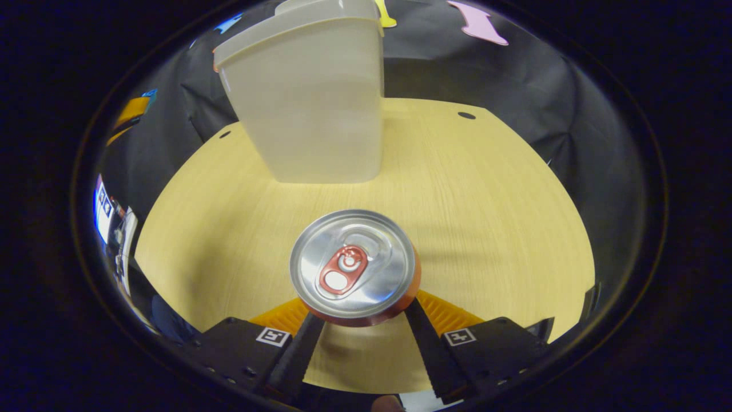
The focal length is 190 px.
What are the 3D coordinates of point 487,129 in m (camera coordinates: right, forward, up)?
(0.311, 0.348, 0.241)

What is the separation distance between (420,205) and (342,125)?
143mm

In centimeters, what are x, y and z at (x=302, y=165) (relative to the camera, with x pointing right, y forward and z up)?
(-8.9, 23.4, 7.2)

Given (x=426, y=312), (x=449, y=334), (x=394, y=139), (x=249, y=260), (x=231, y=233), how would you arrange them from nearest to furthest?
(x=449, y=334)
(x=426, y=312)
(x=249, y=260)
(x=231, y=233)
(x=394, y=139)

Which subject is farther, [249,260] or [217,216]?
[217,216]

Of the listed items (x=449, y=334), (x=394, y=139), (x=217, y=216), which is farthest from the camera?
(x=394, y=139)

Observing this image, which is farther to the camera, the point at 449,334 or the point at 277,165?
the point at 277,165

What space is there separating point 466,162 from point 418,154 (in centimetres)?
8.7

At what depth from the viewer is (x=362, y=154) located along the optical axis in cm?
21.5

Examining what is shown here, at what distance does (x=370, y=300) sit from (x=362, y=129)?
18.5 cm

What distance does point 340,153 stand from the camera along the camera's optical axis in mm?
214

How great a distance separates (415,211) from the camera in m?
0.215

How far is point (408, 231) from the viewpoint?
7.82 inches

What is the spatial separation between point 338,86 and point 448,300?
0.259 metres

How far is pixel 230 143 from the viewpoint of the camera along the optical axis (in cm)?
41.3

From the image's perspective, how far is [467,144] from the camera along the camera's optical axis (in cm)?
30.2

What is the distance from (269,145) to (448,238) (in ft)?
0.847

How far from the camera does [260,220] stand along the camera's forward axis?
22.3 centimetres

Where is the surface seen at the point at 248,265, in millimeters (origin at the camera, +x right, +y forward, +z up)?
(-147, 181, -76)

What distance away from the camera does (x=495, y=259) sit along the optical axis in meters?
0.163

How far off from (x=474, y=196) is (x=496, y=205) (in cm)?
3.6

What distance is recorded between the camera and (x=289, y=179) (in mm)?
259

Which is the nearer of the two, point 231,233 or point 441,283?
point 441,283
